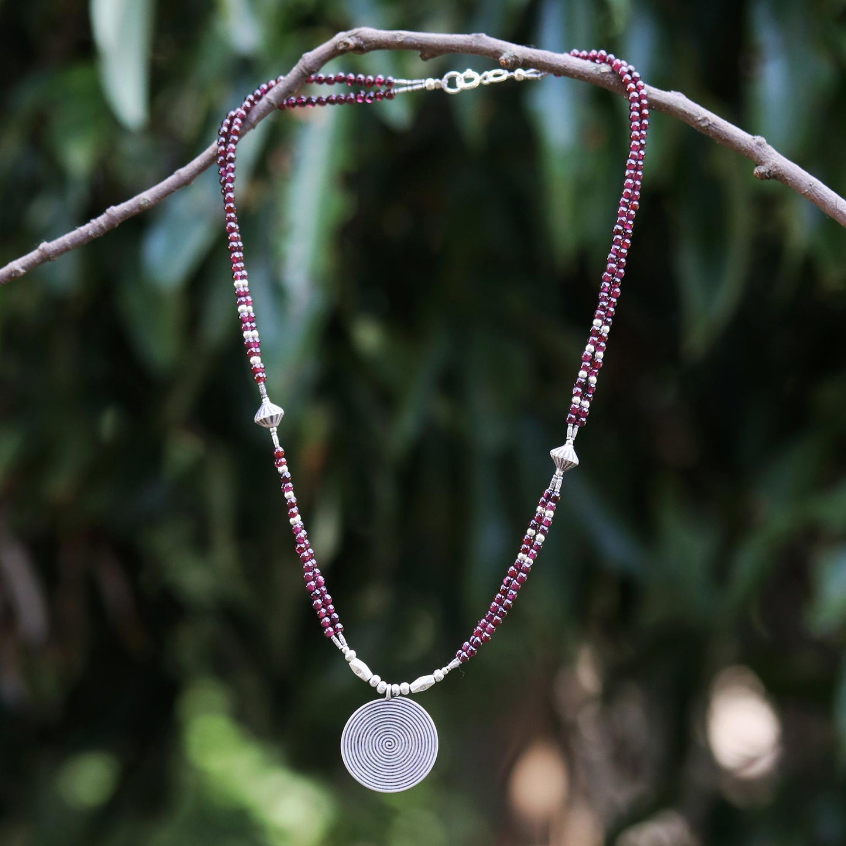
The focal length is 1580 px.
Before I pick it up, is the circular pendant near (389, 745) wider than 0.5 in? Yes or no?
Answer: Yes
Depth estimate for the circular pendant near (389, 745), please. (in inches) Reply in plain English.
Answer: It's about 19.2 in away.
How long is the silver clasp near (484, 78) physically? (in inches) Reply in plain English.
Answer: Maybe 1.2 in.
